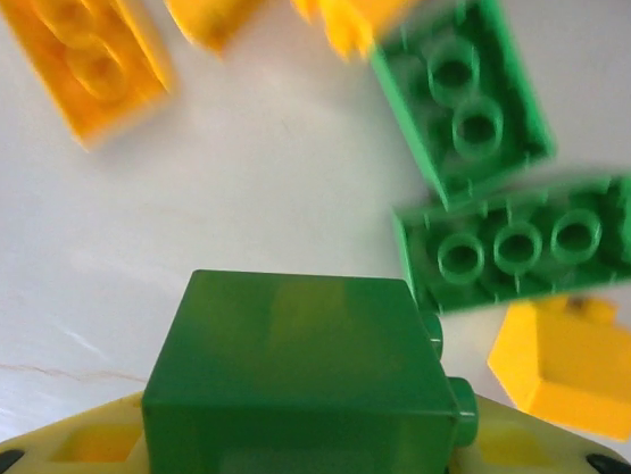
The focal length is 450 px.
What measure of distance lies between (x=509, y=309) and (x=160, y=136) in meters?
0.13

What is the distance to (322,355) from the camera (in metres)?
0.06

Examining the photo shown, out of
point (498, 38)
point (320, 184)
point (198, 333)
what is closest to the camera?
point (198, 333)

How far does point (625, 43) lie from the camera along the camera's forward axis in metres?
0.14

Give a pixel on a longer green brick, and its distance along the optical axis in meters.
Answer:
(517, 246), 0.131 meters

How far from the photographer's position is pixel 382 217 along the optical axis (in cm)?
14.9

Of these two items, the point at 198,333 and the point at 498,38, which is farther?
the point at 498,38

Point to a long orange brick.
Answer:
(77, 51)

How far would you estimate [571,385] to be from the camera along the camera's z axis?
12.8 cm

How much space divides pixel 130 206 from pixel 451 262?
10.7cm

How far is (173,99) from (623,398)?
16.1 centimetres

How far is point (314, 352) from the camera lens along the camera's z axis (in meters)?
0.06

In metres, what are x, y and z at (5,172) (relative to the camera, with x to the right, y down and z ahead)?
(-0.108, -0.023, 0.150)

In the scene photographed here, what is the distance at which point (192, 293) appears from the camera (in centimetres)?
7.3

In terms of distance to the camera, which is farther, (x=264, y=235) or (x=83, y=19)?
(x=264, y=235)

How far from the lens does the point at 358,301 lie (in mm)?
73

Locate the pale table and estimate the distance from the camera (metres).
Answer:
[221, 199], 0.149 metres

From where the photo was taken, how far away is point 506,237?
0.424ft

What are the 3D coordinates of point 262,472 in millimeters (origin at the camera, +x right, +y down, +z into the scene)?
(-7, 30, 56)

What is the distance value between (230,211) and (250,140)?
0.03 metres

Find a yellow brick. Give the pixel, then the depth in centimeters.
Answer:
[566, 364], 13.2 centimeters

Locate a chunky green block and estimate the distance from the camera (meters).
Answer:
(297,369), 0.057 meters

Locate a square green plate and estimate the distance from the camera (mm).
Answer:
(461, 91), 120 mm
